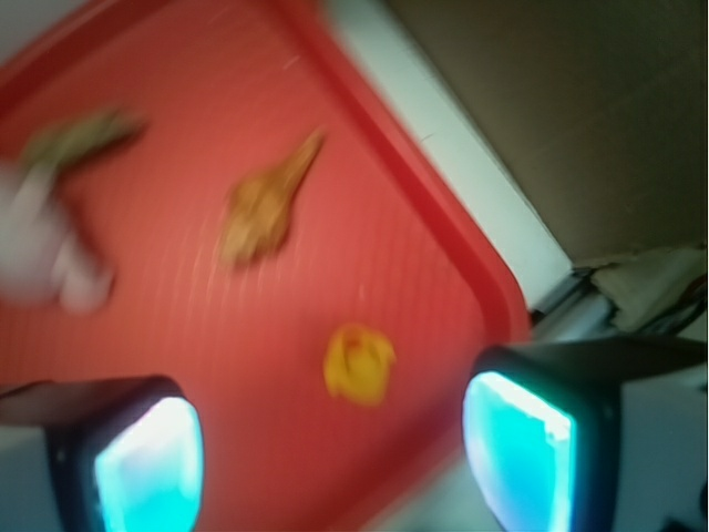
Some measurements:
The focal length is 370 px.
The spot at pixel (512, 140) nearer to the lens than the spot at pixel (579, 109)?
no
Work out how far the spot at pixel (496, 159) is from the camera's viewpoint. (Unit: centimeters) Number only.
21
Let me know the depth of the spot at pixel (646, 157). (Unit: centimeters) Number only.
14
Distance of the spot at pixel (366, 227) from camera < 30 cm?
yes
Say how far the spot at pixel (646, 157) is from the spot at pixel (366, 227). (Unit: centimeters) Number only.
13
In this picture, how far from the camera is the spot at pixel (252, 27)? (Unit: centimeters) Number only.
20
Estimate the real-world distance between the spot at pixel (252, 27) and the spot at pixel (512, 140). (Unit: centimeters) Number only.
16
